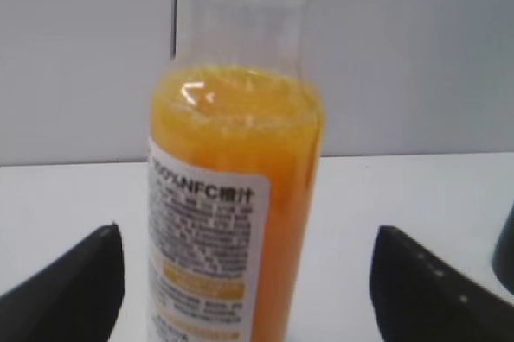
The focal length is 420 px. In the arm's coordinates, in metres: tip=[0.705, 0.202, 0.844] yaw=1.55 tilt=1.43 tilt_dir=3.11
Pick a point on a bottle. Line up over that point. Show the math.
Bottle: at (233, 208)
Going straight down, the gripper lands at: (245, 254)
Offset right in the image ~ -0.004 m
Offset up in the image ~ -0.004 m
Image right, in the arm's axes = (cos(yaw), sin(yaw)) = (cos(1.55), sin(1.55)) = (0.021, 1.000)
Image up, in the arm's axes = (-sin(yaw), cos(yaw)) = (-1.000, 0.021)
Move = offset right * image right + offset up * image up = -0.004 * (0.021, 1.000) + (-0.004) * (-1.000, 0.021) = (0.004, -0.004) m
Goal = tip + move = (0.705, 0.202) + (0.004, -0.004) = (0.709, 0.198) m
Distance to move = sqrt(0.004**2 + (-0.004)**2) = 0.006 m
Lined up before moving (within 0.02 m)? 0.006 < 0.02, so yes
